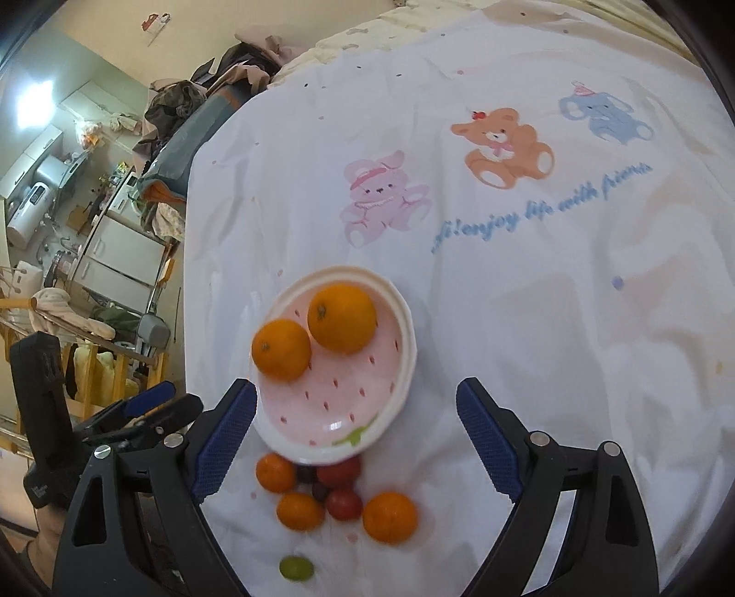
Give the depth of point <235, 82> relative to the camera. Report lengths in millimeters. The camera is 636mm from point <235, 82>.
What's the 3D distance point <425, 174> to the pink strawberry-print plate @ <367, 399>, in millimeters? I get 249mm.
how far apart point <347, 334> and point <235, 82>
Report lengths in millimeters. Around 927mm.
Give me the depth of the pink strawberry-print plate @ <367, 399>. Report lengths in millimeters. I'd say 241mm.
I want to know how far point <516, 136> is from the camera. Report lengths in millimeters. It's roughly 242mm from the lens.
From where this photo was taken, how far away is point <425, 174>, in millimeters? That's 293mm.
